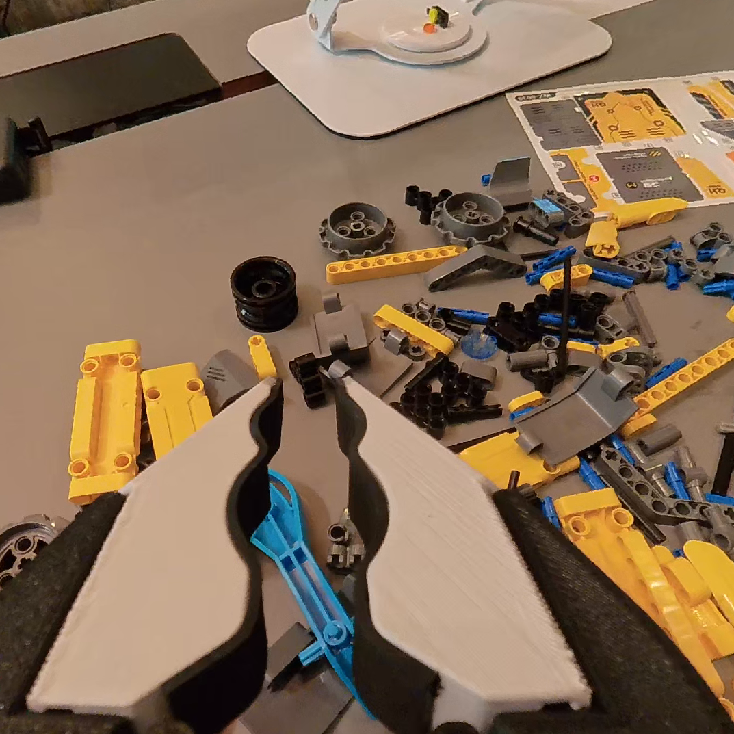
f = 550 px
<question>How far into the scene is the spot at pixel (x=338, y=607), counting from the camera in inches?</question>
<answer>~6.5 inches</answer>
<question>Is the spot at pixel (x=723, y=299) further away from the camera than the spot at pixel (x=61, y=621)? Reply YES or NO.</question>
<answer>YES</answer>
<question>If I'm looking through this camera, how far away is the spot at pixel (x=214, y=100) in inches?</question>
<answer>~16.0 inches</answer>
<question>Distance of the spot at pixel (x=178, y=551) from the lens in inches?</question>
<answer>~3.0 inches</answer>
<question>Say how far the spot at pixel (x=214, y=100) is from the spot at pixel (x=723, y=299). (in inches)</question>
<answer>~13.4 inches</answer>
